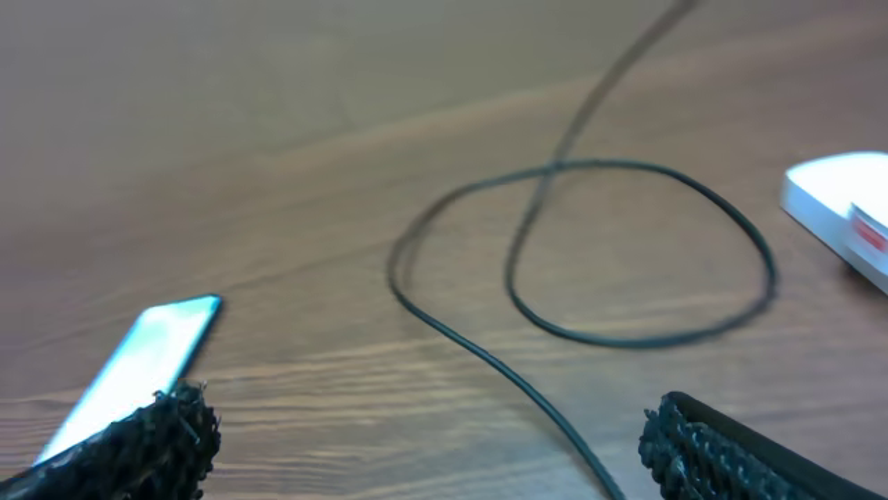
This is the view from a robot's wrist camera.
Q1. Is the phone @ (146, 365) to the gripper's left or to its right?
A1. Should be left.

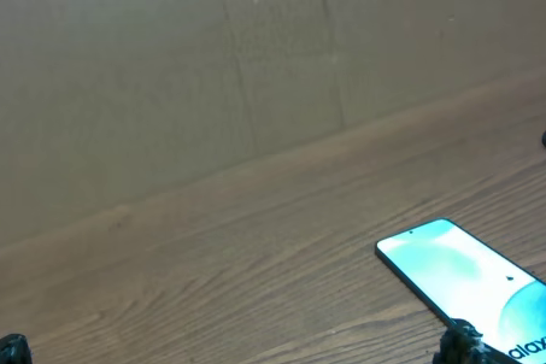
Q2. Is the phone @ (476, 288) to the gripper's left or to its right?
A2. Should be right.

